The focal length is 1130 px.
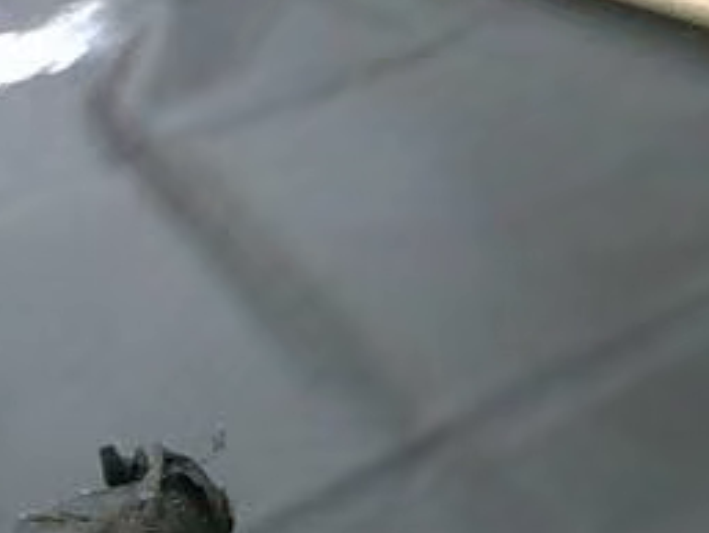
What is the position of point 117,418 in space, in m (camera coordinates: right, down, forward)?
(-0.052, 0.034, 0.257)

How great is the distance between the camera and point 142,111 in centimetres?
41.1

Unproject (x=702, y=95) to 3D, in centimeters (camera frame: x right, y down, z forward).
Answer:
(10.5, -5.2, 33.7)

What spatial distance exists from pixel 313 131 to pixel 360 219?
64 millimetres

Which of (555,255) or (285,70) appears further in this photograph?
(285,70)

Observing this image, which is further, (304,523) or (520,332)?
(520,332)

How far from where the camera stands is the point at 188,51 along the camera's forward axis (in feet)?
1.485

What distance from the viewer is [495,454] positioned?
21.9 cm

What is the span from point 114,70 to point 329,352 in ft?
0.738

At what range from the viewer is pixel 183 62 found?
0.445 metres

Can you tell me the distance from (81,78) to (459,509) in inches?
11.55

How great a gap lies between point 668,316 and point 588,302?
19mm

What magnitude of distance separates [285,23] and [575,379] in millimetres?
266

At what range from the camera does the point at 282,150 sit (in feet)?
1.180

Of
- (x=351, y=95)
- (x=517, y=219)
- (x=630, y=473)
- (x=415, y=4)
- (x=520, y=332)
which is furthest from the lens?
(x=415, y=4)

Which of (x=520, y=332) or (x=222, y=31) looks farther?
(x=222, y=31)

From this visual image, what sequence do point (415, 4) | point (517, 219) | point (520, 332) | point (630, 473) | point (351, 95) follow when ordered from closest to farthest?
1. point (630, 473)
2. point (520, 332)
3. point (517, 219)
4. point (351, 95)
5. point (415, 4)

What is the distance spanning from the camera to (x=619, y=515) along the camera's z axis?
198mm

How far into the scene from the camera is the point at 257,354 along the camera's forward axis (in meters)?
0.267

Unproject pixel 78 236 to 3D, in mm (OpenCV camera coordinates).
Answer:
(-78, -8, 338)

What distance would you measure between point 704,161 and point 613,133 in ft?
0.106

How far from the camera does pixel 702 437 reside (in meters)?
0.210

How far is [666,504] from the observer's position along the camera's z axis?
198 millimetres
